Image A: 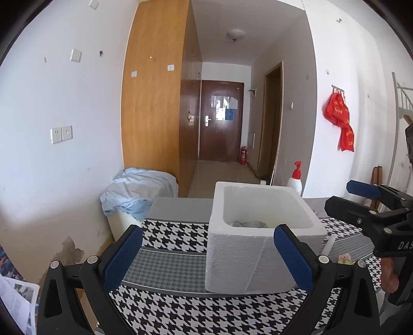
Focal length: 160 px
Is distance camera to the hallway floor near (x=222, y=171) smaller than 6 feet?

No

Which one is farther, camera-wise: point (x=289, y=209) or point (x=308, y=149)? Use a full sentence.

Between point (x=308, y=149) and point (x=289, y=209), the one that lies farther from the camera is point (x=308, y=149).

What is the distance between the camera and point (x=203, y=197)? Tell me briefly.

The z-distance from the camera to point (x=203, y=197) is 7.2 feet.

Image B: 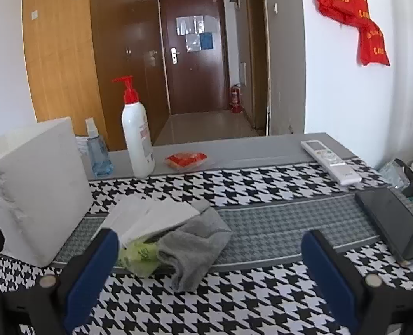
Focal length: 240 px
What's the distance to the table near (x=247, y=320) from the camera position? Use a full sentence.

The table near (x=247, y=320) appears at a camera distance of 0.6 feet.

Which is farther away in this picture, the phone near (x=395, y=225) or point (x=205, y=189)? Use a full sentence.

Of the phone near (x=395, y=225) and point (x=205, y=189), the one sitting further away is point (x=205, y=189).

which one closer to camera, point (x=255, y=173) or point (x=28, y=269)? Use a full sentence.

Of point (x=255, y=173) and point (x=28, y=269), the camera is closer to point (x=28, y=269).

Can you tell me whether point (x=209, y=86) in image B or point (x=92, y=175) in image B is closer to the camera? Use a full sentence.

In the depth comparison of point (x=209, y=86) in image B and point (x=92, y=175) in image B, the closer one is point (x=92, y=175) in image B.

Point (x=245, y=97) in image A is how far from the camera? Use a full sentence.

The camera is separated from point (x=245, y=97) in image A by 11.3 feet.

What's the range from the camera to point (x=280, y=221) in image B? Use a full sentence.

The distance between the lens and point (x=280, y=221) in image B is 1.0 feet.

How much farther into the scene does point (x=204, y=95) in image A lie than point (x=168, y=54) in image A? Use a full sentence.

The additional distance from the camera to point (x=204, y=95) in image A, beyond point (x=168, y=54) in image A, is 7.8 feet.

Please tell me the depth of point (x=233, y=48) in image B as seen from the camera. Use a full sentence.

Point (x=233, y=48) in image B has a depth from the camera of 11.4 feet.

